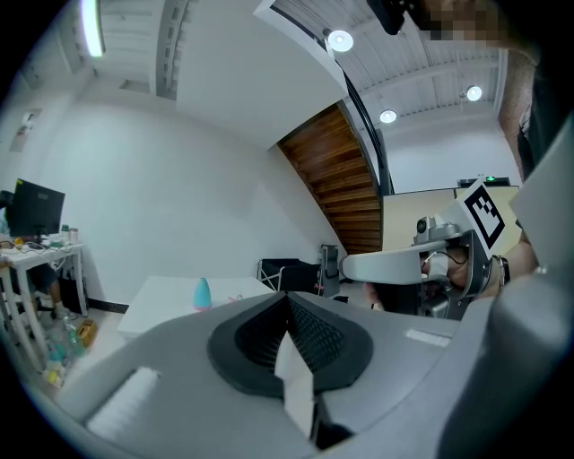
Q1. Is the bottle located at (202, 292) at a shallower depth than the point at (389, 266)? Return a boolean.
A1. False

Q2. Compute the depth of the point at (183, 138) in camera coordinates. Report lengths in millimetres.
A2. 1193 millimetres

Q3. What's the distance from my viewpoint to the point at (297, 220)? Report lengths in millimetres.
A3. 2365 millimetres

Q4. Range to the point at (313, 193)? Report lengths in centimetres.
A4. 260.2 centimetres

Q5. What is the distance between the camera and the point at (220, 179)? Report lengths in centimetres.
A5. 152.8 centimetres

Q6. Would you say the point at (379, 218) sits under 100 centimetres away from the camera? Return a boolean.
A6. False

